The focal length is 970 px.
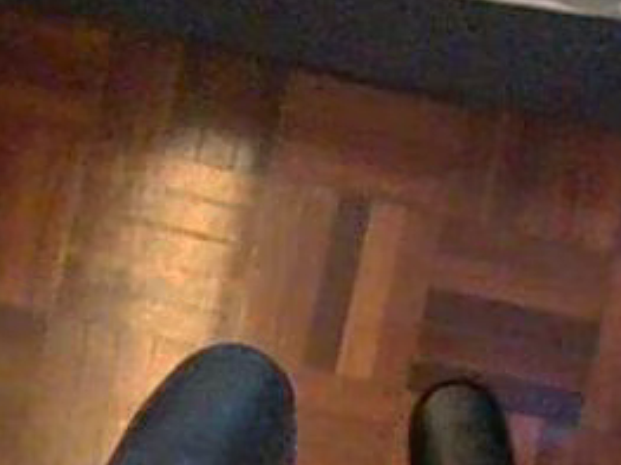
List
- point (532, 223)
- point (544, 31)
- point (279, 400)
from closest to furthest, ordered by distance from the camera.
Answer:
point (279, 400)
point (544, 31)
point (532, 223)

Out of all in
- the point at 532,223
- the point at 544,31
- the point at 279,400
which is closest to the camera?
the point at 279,400

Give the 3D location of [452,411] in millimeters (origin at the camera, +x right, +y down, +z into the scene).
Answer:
(95, 121, 633)

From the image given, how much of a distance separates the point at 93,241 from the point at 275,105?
0.510 ft

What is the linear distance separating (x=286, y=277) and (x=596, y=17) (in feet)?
0.97

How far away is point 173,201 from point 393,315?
0.17 metres

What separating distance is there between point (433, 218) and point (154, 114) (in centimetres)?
20.2

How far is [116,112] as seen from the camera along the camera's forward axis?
694 mm

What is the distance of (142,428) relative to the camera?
0.269 feet

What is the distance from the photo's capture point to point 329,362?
26.12 inches

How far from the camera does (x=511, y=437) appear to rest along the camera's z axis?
25.49 inches

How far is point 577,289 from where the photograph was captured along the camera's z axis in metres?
0.65

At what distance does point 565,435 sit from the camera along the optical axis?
2.111 feet

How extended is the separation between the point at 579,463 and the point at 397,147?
0.26 meters

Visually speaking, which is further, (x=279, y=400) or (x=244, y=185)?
(x=244, y=185)

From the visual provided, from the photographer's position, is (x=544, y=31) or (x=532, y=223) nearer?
(x=544, y=31)

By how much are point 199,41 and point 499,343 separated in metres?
0.29

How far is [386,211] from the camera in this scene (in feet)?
2.20

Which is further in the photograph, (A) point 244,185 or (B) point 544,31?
(A) point 244,185

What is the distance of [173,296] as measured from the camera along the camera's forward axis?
0.68m

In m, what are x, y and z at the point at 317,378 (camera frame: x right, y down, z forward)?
(0.005, 0.102, 0.663)

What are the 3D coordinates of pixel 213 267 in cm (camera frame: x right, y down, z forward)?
(-6.5, 2.6, 67.8)

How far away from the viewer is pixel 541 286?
2.152 ft
